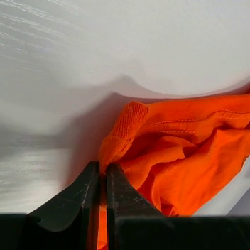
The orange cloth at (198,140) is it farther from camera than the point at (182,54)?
Yep.
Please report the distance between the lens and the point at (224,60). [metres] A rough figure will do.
0.21m.
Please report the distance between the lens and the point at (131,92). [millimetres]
153mm.
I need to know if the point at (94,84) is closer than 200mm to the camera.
Yep.
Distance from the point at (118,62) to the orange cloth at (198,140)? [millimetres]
117mm.
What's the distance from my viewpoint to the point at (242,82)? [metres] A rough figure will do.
0.25m.
